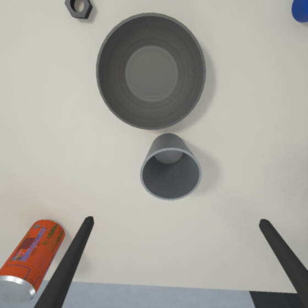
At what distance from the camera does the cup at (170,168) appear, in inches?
13.0 in
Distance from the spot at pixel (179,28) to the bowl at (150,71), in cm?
6.5 cm
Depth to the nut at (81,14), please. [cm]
24.6 cm
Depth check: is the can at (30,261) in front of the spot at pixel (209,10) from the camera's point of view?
No
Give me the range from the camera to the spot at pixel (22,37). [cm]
27.0 cm
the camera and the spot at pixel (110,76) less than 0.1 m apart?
No
